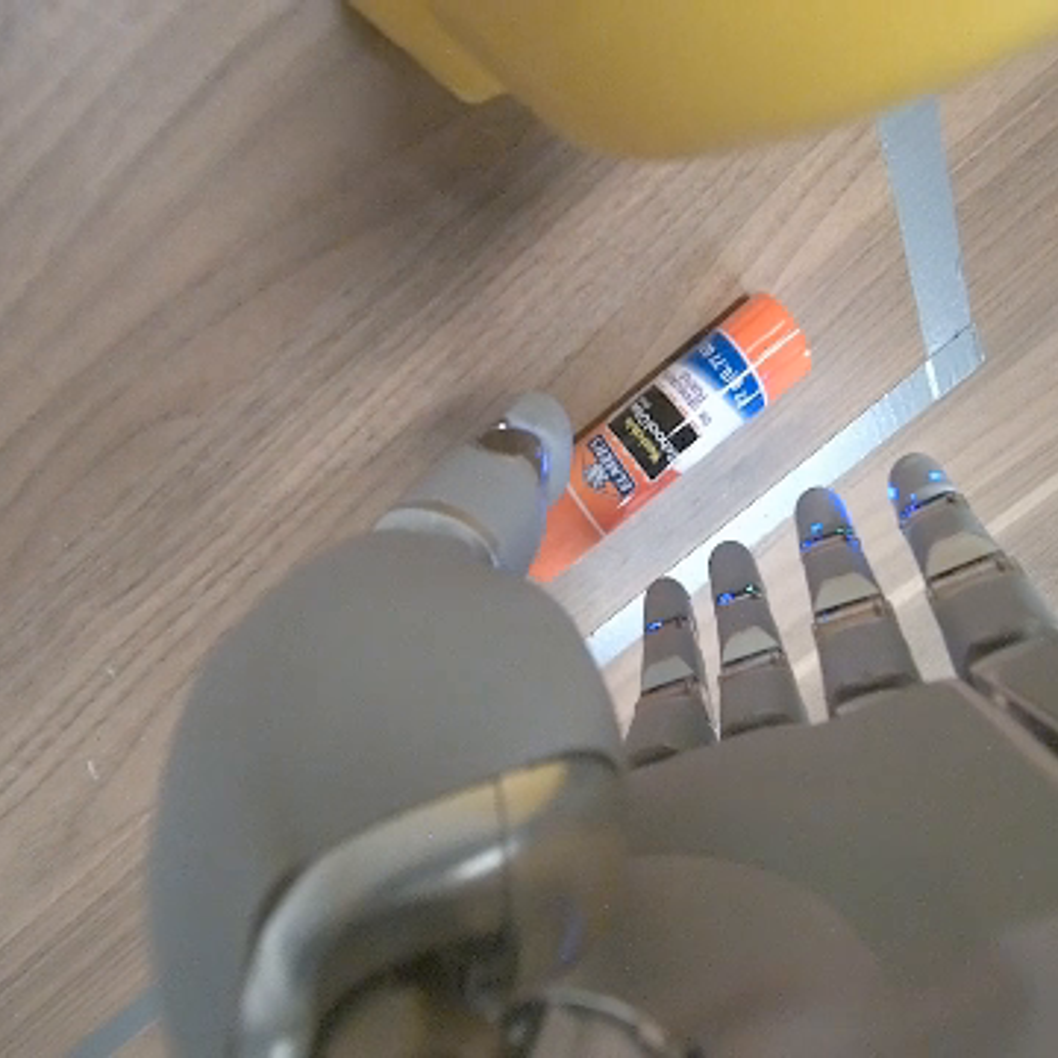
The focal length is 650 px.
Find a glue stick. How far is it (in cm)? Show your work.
Pixel: (730, 377)
Edge pixels: (627, 404), (683, 472)
Size in pixels = sqrt((683 - 627)**2 + (472 - 404)**2) = 88 px
Physical size ~ 2.5 cm
Distance = focal length * physical size / size in pixels = 650 * 2.5 / 88 = 18.5 cm
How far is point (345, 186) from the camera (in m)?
0.155
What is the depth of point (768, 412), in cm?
23.0
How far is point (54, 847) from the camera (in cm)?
23.4
